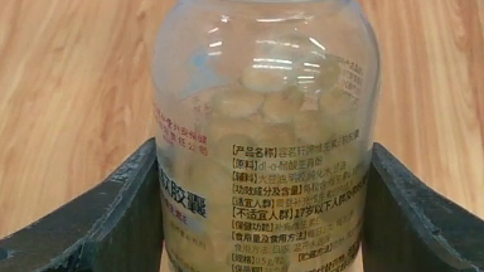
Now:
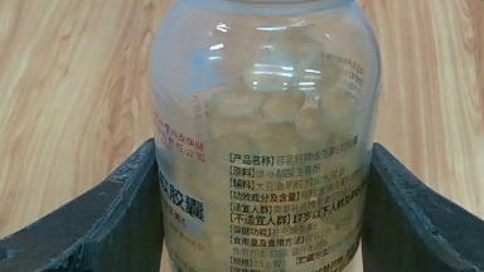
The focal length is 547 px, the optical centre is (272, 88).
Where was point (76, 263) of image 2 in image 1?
on the gripper
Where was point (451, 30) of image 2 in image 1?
[442, 30]
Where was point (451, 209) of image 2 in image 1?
on the gripper
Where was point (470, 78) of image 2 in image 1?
[462, 76]
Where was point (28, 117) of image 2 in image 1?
[21, 129]
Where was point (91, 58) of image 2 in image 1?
[84, 69]
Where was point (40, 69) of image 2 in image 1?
[34, 81]
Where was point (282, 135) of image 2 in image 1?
moved
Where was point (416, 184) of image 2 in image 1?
on the gripper
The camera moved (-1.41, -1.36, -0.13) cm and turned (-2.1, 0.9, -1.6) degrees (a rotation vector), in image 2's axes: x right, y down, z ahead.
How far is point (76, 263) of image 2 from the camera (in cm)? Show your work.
In image 1: it moves with the camera, so can't triangulate
Depth ≈ 7.2 cm
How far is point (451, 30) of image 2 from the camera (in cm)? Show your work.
In image 1: (442, 30)
Lens distortion: small
With the camera's turn undone = (442, 30) rotated by (2.1, -0.9, 1.6) degrees = (435, 15)
Shift in x = 435 - 451 = -16 px
Pixels from centre = 435 - 272 = 163 px
Depth = (focal length * move right - pixels from centre * move ahead) / shift = (547 * (-1.41) - 163 * (-0.13)) / (-16) = (-771.27 - (-21.19)) / (-16) = -750.08 / (-16) = 46.9 cm
